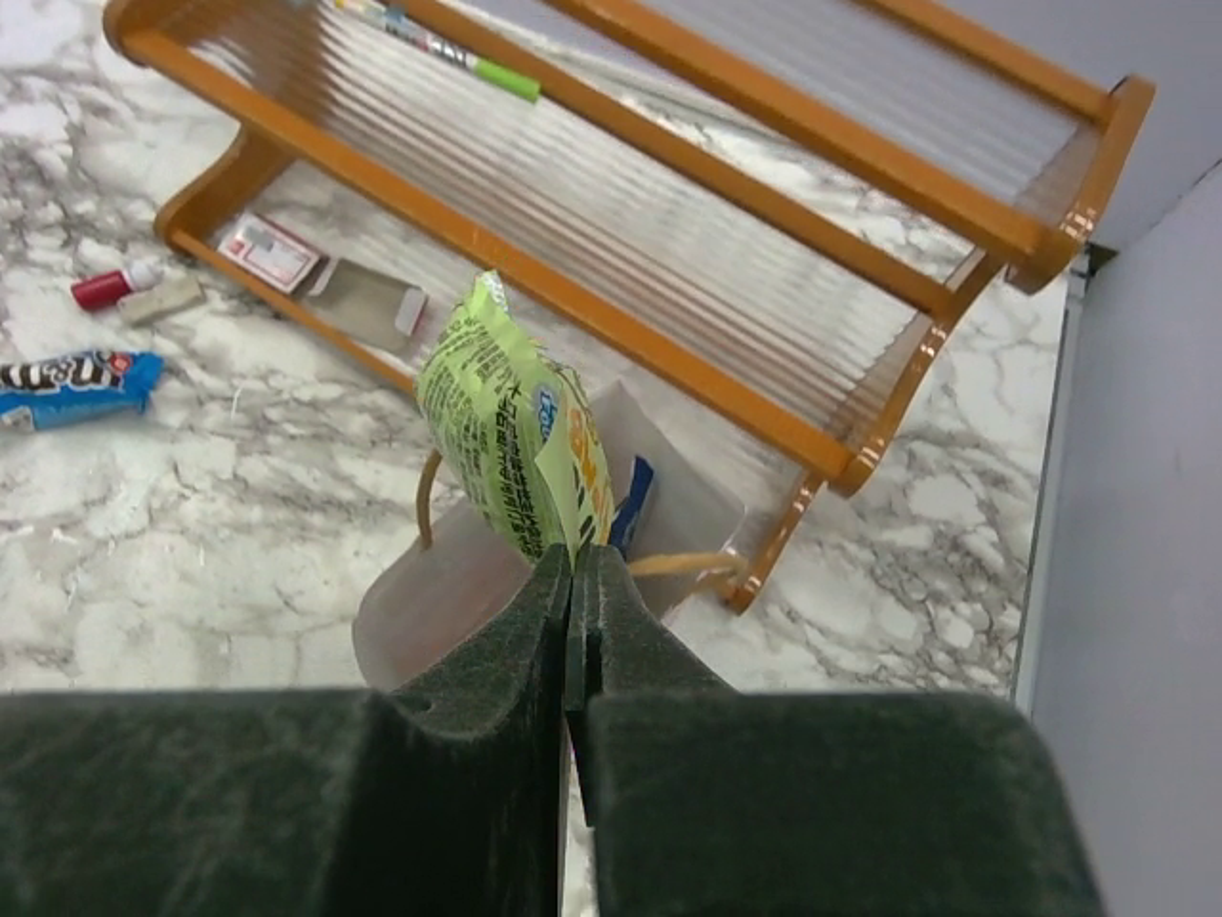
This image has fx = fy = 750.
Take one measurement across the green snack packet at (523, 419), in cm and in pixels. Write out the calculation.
Real size ≈ 3.1 cm
Endpoints: (451, 467), (579, 384)
Apparent size = sqrt((579 - 451)^2 + (467 - 384)^2) = 153 px
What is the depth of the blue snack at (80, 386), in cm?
47.0
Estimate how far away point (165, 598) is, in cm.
46.3
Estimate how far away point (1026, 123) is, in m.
0.301
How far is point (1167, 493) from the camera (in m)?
0.495
